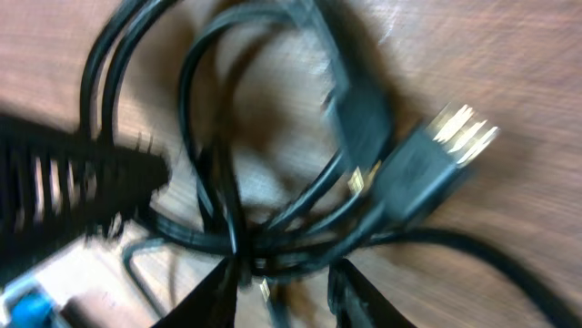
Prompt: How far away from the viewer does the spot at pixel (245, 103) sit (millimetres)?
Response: 119mm.

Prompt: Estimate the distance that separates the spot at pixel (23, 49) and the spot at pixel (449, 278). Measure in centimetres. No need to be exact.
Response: 32cm.

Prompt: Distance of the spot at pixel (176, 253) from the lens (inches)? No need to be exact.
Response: 7in.

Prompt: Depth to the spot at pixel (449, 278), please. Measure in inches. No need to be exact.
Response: 4in.

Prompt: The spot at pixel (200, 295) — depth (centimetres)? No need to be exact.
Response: 7cm.

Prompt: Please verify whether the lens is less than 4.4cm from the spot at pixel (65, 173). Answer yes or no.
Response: No.

